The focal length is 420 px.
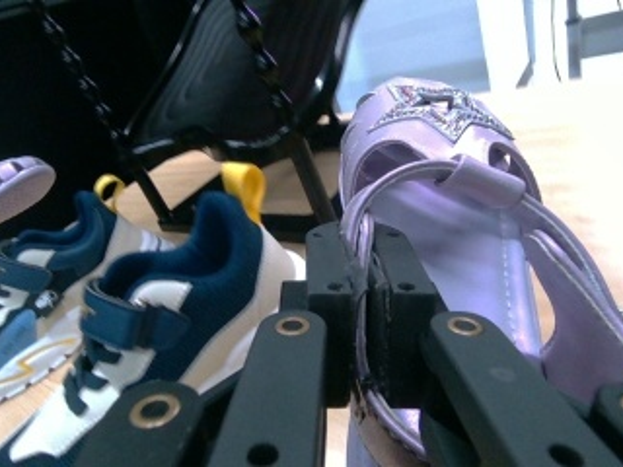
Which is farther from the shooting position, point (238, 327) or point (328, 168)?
point (328, 168)

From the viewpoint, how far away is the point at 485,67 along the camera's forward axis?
1637 millimetres

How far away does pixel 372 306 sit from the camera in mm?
84

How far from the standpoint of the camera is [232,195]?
24.2 cm

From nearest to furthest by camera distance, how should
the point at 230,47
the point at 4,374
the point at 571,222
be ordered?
1. the point at 571,222
2. the point at 4,374
3. the point at 230,47

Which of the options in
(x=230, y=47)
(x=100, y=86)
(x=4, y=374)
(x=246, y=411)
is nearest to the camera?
(x=246, y=411)

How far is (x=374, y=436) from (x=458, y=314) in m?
0.033

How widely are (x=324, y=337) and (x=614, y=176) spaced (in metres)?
0.324

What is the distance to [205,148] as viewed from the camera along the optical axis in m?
0.371

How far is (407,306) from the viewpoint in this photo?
0.077 meters

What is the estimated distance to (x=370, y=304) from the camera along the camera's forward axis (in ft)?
0.279

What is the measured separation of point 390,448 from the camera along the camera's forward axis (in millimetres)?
85

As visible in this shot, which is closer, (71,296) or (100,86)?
(71,296)

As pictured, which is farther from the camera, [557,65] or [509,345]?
[557,65]

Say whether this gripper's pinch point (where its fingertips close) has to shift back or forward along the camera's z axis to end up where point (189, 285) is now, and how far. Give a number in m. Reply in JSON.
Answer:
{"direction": "forward", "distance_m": 0.100}

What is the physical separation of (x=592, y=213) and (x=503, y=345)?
0.267 meters

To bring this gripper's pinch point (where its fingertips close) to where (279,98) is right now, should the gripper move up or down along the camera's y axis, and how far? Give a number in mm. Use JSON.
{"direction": "up", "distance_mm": 104}

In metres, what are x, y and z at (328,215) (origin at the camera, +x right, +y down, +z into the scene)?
(0.014, -0.015, 0.349)

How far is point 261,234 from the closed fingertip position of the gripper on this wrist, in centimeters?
13.9

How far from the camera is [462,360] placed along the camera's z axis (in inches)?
2.46

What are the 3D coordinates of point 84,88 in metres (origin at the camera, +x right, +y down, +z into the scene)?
(-0.233, -0.149, 0.435)

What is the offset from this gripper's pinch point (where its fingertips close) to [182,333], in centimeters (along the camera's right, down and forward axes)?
(-7.4, 4.4, 9.9)

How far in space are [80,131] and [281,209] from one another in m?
1.078

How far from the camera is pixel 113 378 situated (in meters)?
0.205

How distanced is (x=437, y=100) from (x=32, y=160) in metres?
0.466

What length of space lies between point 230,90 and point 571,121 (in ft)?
1.051

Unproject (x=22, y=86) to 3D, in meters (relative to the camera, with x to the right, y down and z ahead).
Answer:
(-0.777, -0.395, 1.136)
